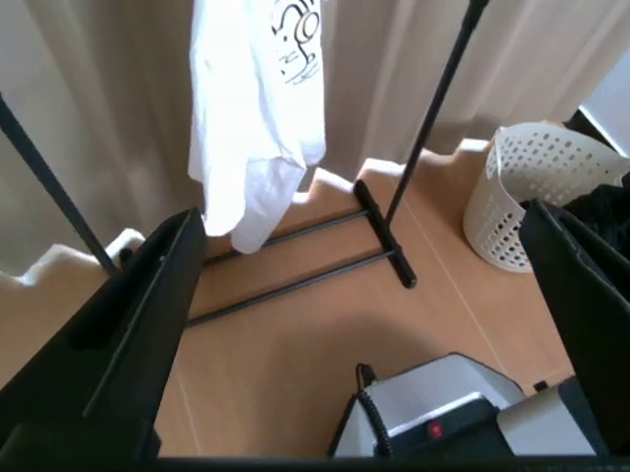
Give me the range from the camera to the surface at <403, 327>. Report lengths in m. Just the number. 1.246
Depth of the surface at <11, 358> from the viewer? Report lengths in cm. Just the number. 113.0
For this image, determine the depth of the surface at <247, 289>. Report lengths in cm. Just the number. 127.0
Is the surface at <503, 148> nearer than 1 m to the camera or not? no
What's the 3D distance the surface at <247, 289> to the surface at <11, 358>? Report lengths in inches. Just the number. 24.5
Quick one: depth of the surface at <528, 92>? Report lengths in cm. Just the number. 146.4
